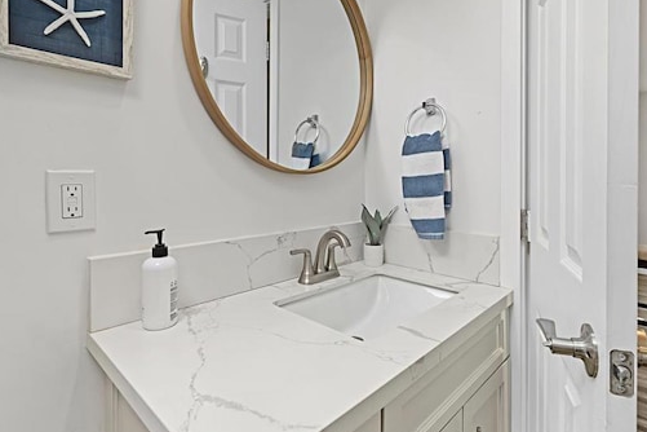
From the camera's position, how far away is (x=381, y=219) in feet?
5.09

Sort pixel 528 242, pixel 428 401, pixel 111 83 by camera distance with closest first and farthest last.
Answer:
pixel 428 401, pixel 111 83, pixel 528 242

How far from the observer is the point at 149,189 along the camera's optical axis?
1009mm

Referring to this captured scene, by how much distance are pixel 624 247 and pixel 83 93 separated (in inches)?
41.5

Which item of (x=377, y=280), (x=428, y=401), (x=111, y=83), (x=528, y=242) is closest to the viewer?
(x=428, y=401)

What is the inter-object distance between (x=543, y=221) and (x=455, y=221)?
1.38 feet

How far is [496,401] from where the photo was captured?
112 centimetres

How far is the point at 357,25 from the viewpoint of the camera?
1562mm

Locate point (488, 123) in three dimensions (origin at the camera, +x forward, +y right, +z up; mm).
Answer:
(1269, 542, 299)

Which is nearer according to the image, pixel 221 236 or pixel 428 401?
pixel 428 401

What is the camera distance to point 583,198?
24.5 inches

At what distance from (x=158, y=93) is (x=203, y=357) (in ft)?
2.16

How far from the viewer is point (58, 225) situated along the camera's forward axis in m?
0.88

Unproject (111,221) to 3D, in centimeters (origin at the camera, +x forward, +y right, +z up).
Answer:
(95, -49, -2)

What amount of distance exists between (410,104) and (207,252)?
0.91 metres

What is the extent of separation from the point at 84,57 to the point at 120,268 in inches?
18.5

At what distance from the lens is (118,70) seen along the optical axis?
0.94 m

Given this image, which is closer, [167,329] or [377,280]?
[167,329]

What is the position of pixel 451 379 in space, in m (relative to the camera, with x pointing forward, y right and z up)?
(0.89, 0.30, -0.38)

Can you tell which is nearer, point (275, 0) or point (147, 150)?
point (147, 150)

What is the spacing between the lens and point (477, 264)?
130cm

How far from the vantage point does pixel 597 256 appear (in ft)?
1.79

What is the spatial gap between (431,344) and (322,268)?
0.59 m
